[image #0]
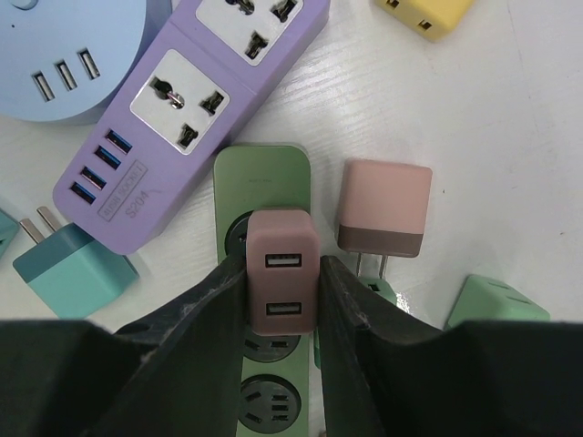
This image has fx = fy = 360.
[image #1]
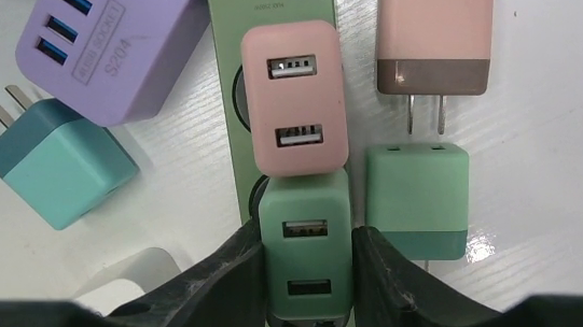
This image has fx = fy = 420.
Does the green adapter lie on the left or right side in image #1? right
